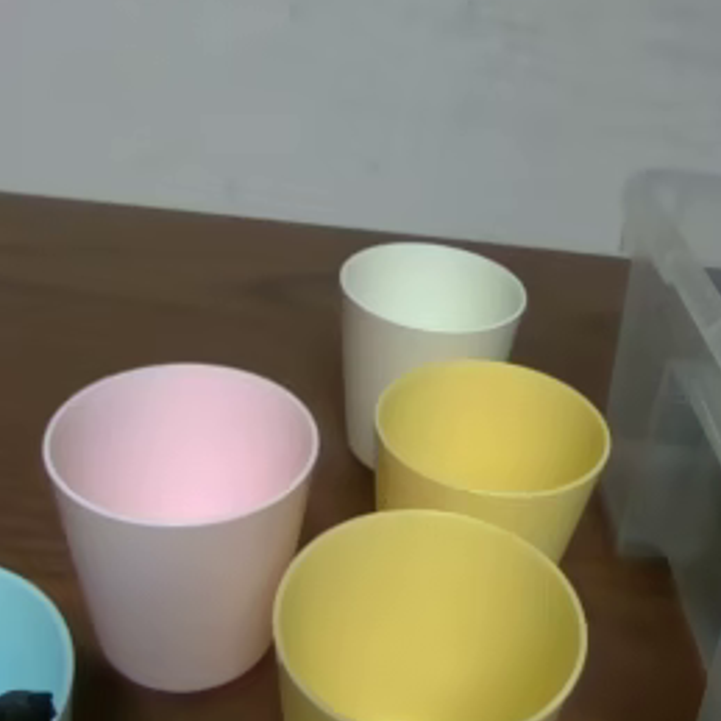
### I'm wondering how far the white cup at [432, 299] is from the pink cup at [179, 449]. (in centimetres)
13.7 cm

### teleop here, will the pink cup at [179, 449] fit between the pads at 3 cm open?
no

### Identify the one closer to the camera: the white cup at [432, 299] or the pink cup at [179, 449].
the pink cup

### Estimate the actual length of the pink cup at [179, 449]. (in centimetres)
10.0 cm

